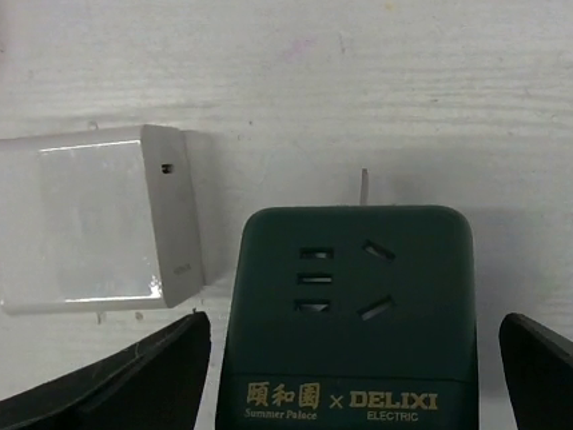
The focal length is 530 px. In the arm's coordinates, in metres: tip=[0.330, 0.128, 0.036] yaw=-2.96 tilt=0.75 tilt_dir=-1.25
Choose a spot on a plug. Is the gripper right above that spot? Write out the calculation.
Plug: pixel (350, 370)
Spot straight below the gripper: (354, 327)
Offset right in the picture ≈ 0.004 m
Offset up in the picture ≈ 0.002 m
Picture right, in the arm's axes = (cos(yaw), sin(yaw)) = (cos(-2.96), sin(-2.96)) = (-0.984, -0.181)
Picture up, in the arm's axes = (-sin(yaw), cos(yaw)) = (0.181, -0.984)
Move = offset right · picture right + offset up · picture up = 0.004 · (-0.984, -0.181) + 0.002 · (0.181, -0.984) = (-0.004, -0.003) m
Target = tip + move = (0.330, 0.128) + (-0.004, -0.003) = (0.326, 0.125) m
Distance to move = √((-0.004)² + (-0.003)²) = 0.005 m
Lined up (within 0.02 m)? 0.005 < 0.02, so yes
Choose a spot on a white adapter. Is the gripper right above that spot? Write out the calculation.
White adapter: pixel (91, 210)
Spot straight below the gripper: (354, 327)
Offset right in the picture ≈ -0.076 m
Offset up in the picture ≈ 0.033 m
Picture right, in the arm's axes = (cos(yaw), sin(yaw)) = (cos(-2.96), sin(-2.96)) = (-0.984, -0.181)
Picture up, in the arm's axes = (-sin(yaw), cos(yaw)) = (0.181, -0.984)
Move = offset right · picture right + offset up · picture up = -0.076 · (-0.984, -0.181) + 0.033 · (0.181, -0.984) = (0.081, -0.019) m
Target = tip + move = (0.330, 0.128) + (0.081, -0.019) = (0.411, 0.109) m
Distance to move = √(0.081² + (-0.019)²) = 0.083 m
Lined up (within 0.02 m)? 0.083 ≥ 0.02, so no
